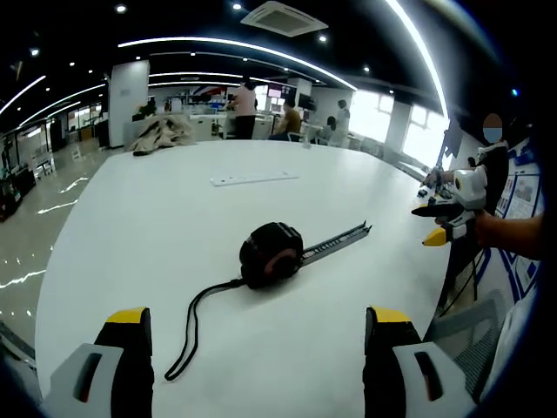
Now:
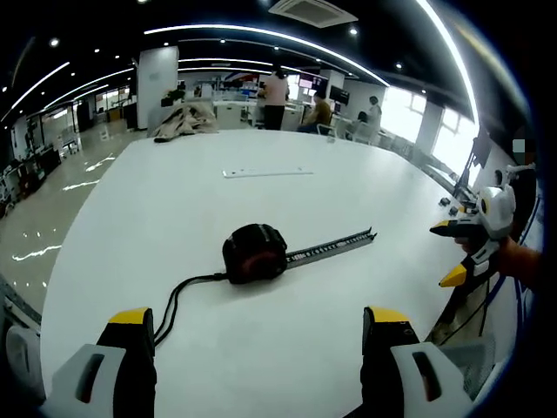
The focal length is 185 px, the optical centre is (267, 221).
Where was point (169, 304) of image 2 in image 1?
[188, 319]
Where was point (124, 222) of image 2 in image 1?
[114, 237]
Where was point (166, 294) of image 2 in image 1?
[180, 311]
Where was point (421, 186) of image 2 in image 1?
[399, 181]
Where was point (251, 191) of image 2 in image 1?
[244, 197]
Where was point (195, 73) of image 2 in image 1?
[164, 88]
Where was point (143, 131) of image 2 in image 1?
[115, 148]
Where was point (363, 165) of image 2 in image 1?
[341, 166]
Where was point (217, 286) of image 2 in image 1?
[236, 293]
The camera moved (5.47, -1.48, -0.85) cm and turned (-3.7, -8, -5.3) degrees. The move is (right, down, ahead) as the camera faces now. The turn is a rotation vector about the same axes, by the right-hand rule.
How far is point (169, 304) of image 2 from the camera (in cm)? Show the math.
Match in image 1: (188, 319)
Lens distortion: too large to triangulate
Estimated depth ~ 21.1 cm
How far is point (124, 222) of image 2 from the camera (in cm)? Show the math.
Match in image 1: (114, 237)
Lens distortion: too large to triangulate
Estimated depth ~ 31.3 cm
